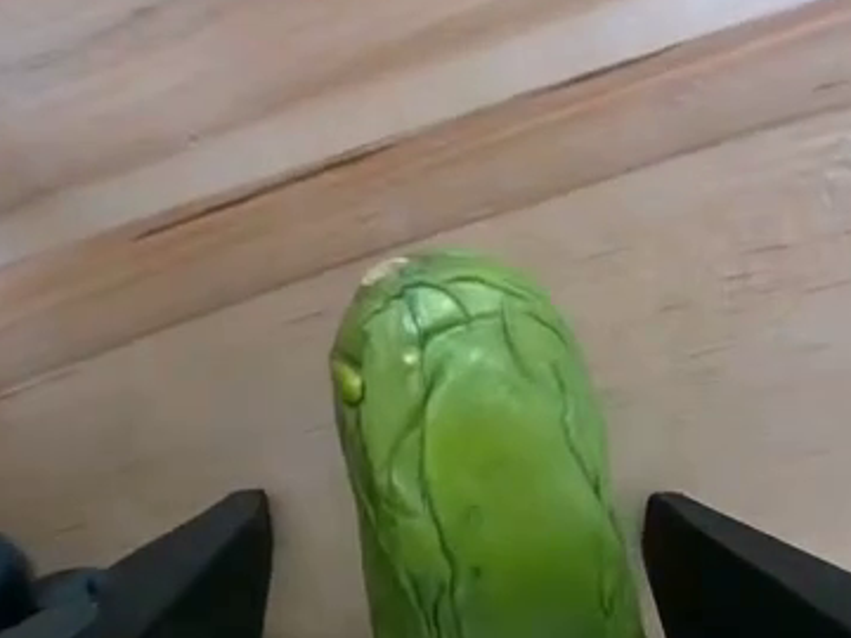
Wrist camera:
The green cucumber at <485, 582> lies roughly 1.0 inches from the fingertips.
